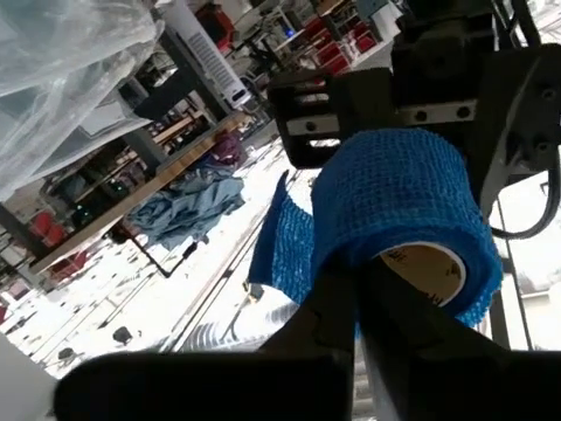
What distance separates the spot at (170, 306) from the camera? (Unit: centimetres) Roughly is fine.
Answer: 453 centimetres
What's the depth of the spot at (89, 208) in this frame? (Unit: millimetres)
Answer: 2826 millimetres
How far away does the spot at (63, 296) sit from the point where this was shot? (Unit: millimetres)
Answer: 4431 millimetres
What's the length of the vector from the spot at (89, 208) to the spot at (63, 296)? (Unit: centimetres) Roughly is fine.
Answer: 215 centimetres
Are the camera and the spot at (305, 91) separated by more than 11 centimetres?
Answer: yep
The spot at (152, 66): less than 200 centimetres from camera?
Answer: nope
